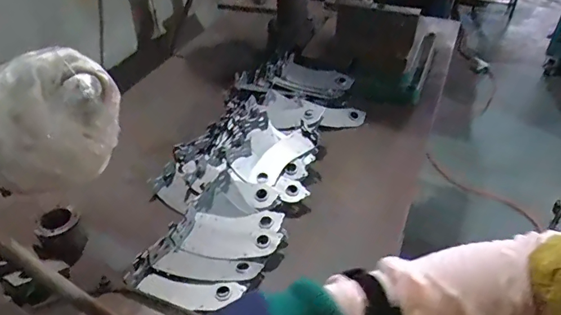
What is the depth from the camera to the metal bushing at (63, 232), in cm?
78.6
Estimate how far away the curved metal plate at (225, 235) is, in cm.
80.0
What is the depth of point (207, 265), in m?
0.75
